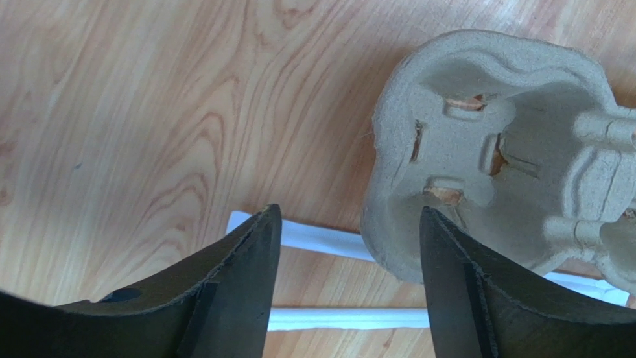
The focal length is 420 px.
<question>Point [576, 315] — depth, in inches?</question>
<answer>2.3 inches</answer>
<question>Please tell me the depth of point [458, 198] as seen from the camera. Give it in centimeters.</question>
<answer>21.3 centimeters</answer>
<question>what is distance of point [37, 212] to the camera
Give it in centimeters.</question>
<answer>19.6 centimeters</answer>
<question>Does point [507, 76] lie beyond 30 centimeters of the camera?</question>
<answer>no</answer>
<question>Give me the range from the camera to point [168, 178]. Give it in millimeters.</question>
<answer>197 millimeters</answer>
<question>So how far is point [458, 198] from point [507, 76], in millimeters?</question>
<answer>75 millimeters</answer>
